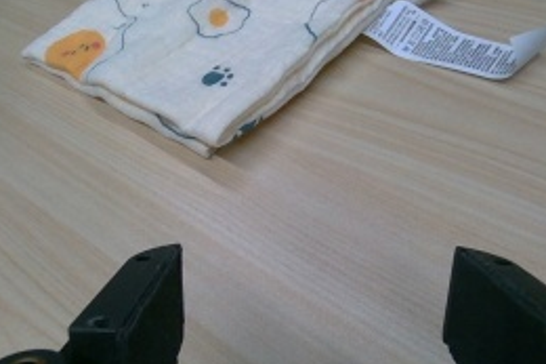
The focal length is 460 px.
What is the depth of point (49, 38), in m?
0.244
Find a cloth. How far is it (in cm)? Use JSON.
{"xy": [198, 57], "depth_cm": 21.2}
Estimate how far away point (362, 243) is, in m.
0.160
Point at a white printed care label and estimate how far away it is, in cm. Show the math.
Position in the image: (410, 34)
Endpoints: (371, 26), (535, 54)
Size in the image = sqrt((535 - 371)^2 + (54 - 26)^2) = 166 px
Actual size: about 7.4 cm
Distance from the camera = focal length * actual size / size in the image = 460 * 7.4 / 166 = 20.5 cm
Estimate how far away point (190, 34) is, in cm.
22.2
